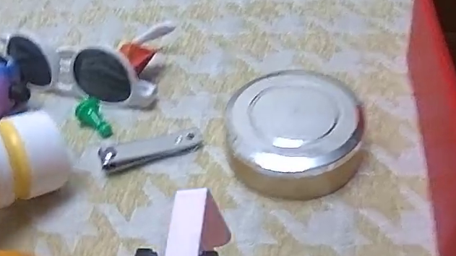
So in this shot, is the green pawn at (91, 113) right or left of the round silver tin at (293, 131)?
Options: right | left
left
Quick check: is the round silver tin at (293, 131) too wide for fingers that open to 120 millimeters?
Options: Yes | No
No
